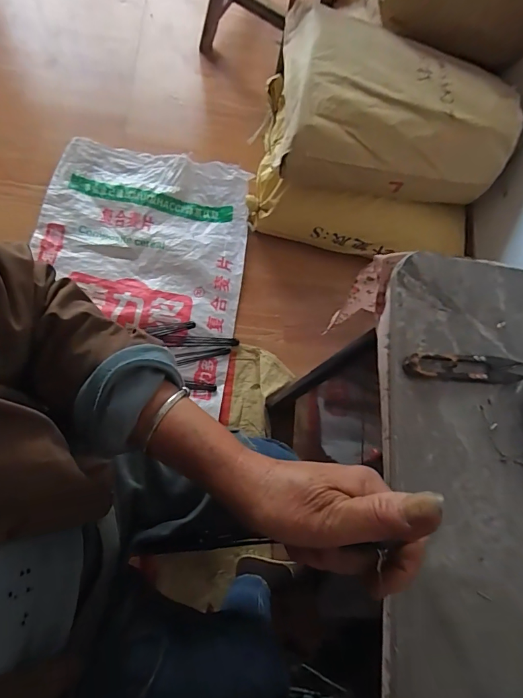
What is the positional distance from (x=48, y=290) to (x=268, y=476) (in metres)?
0.194

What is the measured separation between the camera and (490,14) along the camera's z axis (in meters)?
1.222

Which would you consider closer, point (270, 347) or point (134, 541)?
point (134, 541)

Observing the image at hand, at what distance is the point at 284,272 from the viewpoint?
50.45 inches

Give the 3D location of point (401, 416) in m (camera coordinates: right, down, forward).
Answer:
(0.122, 0.065, 0.369)

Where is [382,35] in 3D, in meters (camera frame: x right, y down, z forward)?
(0.293, -0.794, 1.165)

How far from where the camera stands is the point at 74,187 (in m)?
1.226

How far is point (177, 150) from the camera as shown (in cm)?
137.1

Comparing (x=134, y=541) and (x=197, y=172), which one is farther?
(x=197, y=172)

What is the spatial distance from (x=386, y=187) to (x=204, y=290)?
1.873 ft

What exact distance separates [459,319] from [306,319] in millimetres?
843

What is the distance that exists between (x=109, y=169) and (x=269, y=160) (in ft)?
1.642

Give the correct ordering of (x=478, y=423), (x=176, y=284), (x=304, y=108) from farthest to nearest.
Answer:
(x=176, y=284) > (x=304, y=108) > (x=478, y=423)

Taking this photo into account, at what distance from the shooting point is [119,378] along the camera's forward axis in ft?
0.791

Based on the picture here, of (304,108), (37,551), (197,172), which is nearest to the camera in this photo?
(37,551)

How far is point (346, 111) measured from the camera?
42.07 inches

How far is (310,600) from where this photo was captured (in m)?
0.948

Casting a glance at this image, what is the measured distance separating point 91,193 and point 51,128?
0.335m

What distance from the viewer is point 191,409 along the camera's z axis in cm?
25.6

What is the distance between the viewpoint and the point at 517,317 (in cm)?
43.1

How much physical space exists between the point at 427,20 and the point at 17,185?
4.027 feet

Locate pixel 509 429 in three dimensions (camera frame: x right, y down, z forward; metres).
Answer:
(0.224, 0.078, 0.389)

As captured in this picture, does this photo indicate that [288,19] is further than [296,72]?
Yes
